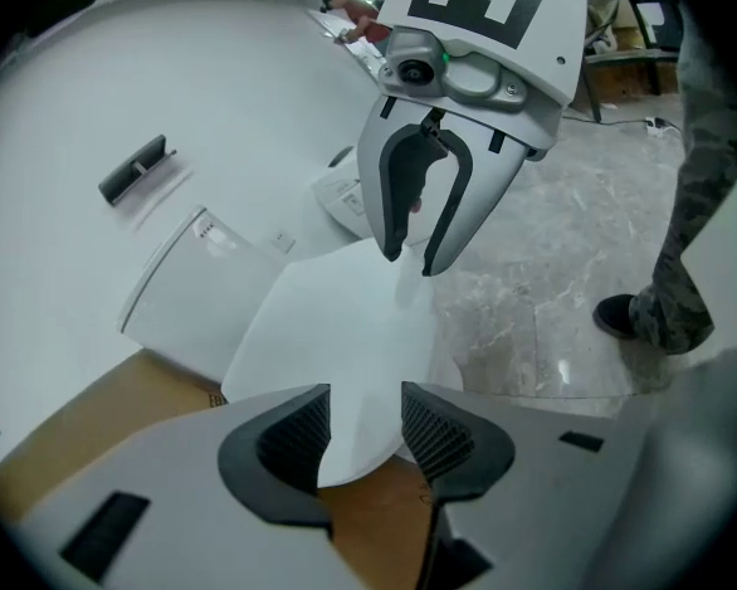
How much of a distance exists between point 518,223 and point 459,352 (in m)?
0.540

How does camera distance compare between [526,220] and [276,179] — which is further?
[276,179]

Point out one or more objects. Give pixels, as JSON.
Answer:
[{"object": "toilet lid", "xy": [332, 331]}]

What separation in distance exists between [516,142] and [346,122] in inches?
66.50

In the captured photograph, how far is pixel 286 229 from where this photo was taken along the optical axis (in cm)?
79.6

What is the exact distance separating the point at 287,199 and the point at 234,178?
0.845 feet

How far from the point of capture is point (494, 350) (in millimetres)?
477

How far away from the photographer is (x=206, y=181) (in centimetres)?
53.9

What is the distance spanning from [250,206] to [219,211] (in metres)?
0.134

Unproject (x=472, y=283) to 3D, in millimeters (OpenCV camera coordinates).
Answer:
(364, -38, 618)

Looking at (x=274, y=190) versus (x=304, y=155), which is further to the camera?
(x=304, y=155)

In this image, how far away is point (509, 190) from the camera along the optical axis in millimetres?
684

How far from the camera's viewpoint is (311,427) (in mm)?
85

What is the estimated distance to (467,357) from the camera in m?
0.524

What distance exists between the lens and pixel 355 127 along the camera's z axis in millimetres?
1219

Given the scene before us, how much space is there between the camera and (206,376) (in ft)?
1.179

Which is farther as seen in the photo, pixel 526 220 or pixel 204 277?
pixel 526 220

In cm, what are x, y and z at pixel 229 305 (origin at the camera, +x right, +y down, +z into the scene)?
(-34.0, 2.7, 40.6)
